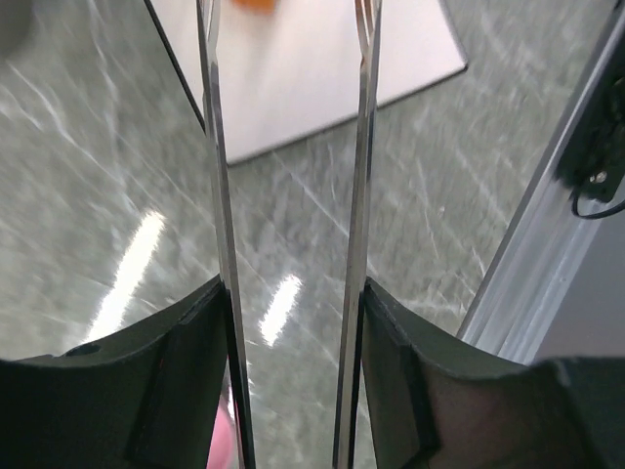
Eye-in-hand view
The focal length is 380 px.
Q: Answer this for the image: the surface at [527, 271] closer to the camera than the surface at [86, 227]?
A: no
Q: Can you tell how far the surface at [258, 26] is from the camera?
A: 0.279 m
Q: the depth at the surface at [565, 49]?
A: 0.357 m
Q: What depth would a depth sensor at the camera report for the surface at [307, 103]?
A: 0.292 m
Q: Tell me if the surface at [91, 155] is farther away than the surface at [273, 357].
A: no
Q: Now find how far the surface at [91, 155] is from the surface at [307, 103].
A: 0.163 m
